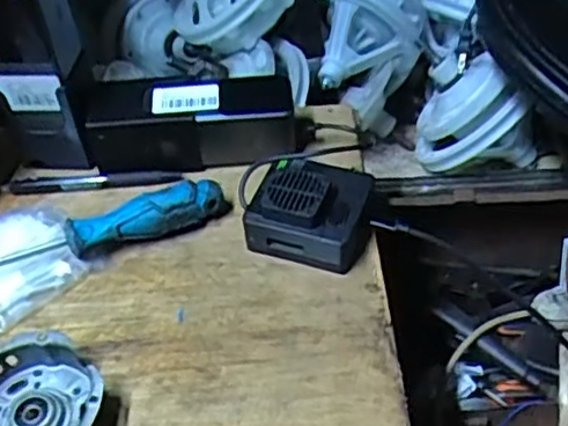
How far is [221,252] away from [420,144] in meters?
0.348

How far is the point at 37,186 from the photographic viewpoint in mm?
563

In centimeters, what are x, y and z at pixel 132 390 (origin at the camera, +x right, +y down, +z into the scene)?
(-9.2, 10.9, 44.2)

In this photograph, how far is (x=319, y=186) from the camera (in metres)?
0.489

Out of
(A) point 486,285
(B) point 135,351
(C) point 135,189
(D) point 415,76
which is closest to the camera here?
(B) point 135,351

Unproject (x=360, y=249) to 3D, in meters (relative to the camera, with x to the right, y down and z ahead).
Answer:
(0.054, 0.026, 0.502)

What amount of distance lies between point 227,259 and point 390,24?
0.331m

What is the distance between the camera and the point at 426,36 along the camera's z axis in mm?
740

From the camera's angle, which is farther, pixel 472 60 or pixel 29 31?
pixel 472 60

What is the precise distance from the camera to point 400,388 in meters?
0.437

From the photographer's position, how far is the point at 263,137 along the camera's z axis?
1.788 feet

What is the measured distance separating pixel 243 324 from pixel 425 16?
42.1cm

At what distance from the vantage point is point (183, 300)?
48.7cm

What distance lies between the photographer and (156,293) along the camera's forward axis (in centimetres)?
49.2

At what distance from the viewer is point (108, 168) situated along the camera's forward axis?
55.9 cm

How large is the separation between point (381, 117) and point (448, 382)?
283 millimetres

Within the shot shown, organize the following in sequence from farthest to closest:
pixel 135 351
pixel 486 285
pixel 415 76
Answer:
pixel 415 76, pixel 486 285, pixel 135 351

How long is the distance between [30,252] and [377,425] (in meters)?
0.261

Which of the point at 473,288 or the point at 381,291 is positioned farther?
the point at 473,288

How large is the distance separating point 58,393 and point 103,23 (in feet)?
1.663

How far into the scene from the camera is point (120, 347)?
0.463m

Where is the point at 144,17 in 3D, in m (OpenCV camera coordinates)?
(-0.151, -0.210, 0.780)

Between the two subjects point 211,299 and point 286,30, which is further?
point 286,30
